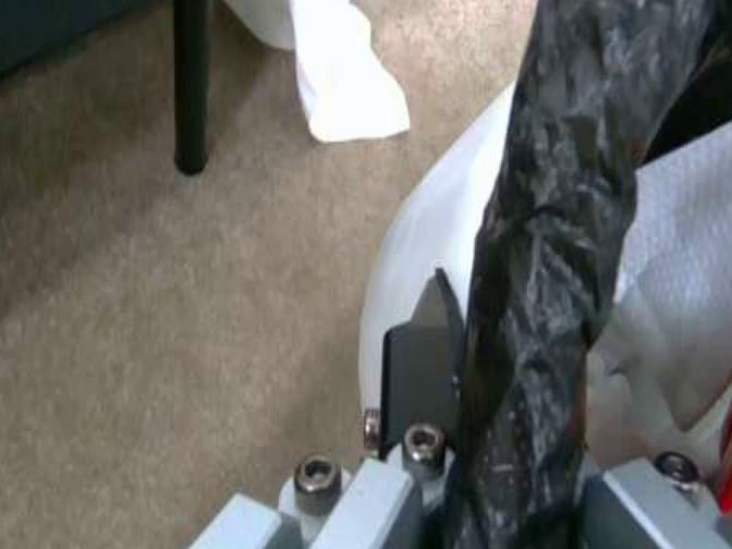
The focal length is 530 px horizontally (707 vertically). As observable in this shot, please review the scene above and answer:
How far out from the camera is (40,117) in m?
0.46

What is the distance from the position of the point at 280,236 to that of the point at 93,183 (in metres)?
0.15

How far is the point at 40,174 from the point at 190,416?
7.40 inches

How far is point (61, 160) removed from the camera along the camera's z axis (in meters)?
0.45

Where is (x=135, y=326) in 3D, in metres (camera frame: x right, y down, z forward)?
(-0.178, 0.031, 0.425)

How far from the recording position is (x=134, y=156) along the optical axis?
0.47m

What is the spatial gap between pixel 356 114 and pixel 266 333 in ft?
0.65

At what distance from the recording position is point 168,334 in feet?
1.41

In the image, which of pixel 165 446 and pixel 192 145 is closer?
pixel 165 446

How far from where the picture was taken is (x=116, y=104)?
0.48 m

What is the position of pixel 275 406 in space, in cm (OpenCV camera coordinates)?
(-7.3, 8.1, 43.7)

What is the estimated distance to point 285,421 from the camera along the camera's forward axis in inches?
17.15

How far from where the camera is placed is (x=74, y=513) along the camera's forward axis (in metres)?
0.37

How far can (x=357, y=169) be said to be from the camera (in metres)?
0.54

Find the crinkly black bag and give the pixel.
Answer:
[552,252]

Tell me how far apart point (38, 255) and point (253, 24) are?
0.25 metres

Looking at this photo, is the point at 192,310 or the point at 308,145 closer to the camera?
the point at 192,310

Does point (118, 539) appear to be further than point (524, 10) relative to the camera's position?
No
